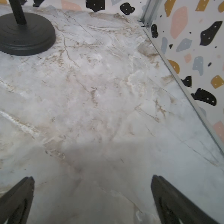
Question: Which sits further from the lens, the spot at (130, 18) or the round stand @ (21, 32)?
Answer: spot at (130, 18)

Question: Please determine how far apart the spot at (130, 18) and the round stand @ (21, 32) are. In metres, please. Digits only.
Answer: 0.287

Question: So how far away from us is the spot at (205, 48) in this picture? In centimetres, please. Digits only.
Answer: 29.6

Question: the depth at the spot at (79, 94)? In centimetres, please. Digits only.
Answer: 18.1

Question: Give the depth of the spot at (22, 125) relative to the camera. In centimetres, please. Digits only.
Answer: 13.6

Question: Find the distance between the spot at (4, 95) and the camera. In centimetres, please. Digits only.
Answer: 14.7

